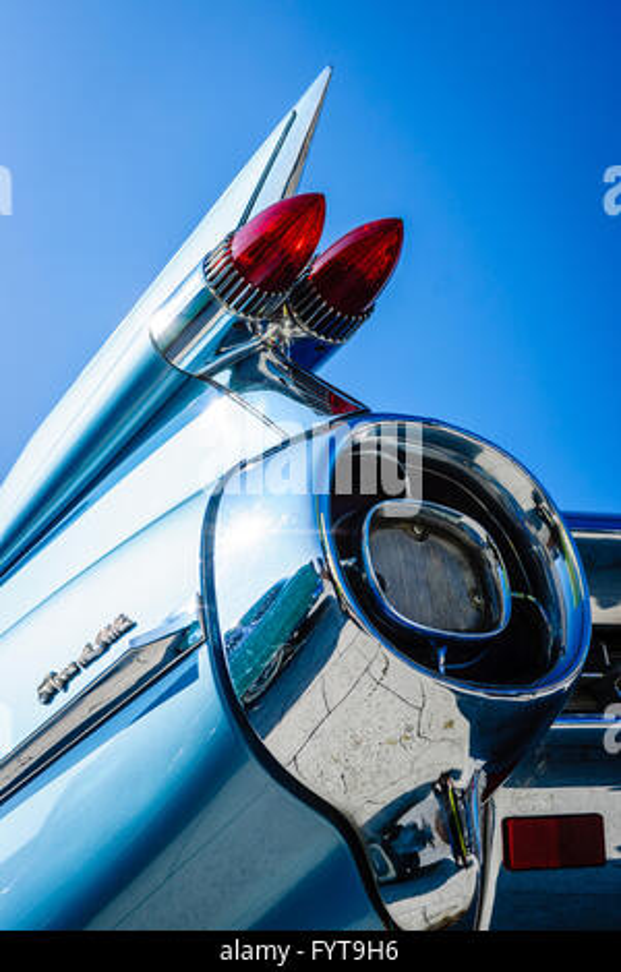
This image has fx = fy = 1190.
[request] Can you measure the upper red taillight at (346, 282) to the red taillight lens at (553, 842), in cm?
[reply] Approx. 65 centimeters.
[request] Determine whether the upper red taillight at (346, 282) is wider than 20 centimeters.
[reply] No.
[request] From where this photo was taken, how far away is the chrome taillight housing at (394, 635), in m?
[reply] Approx. 0.95 meters.
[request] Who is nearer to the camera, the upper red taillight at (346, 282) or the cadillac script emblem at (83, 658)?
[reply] The cadillac script emblem.
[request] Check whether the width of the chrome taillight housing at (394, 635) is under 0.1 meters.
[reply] No.
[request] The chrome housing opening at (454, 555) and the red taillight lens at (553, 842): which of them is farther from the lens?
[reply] The red taillight lens.
